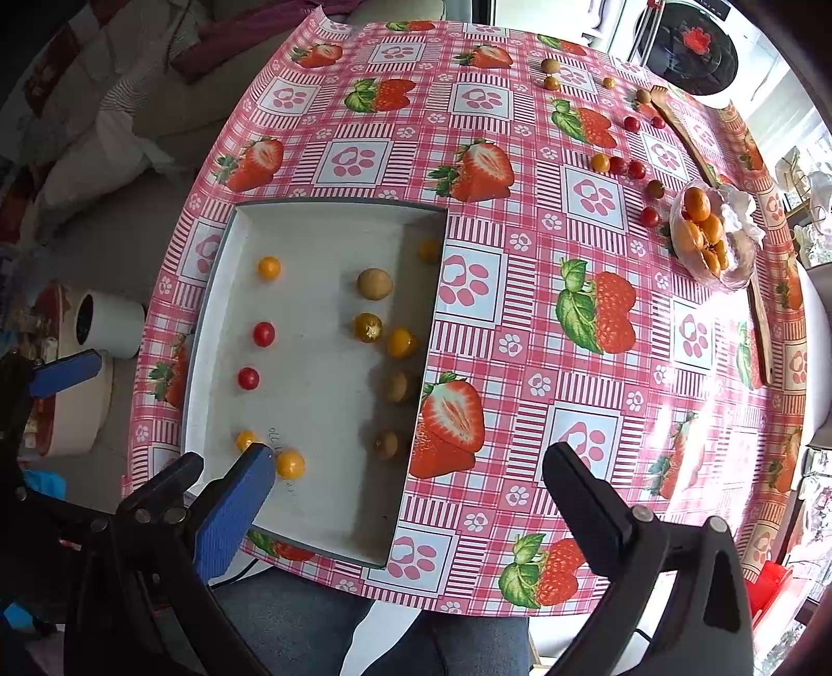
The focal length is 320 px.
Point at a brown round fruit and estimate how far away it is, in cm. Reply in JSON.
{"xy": [374, 282], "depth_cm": 24.1}
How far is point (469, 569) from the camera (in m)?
0.233
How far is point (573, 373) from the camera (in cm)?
24.3
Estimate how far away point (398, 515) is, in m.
0.211
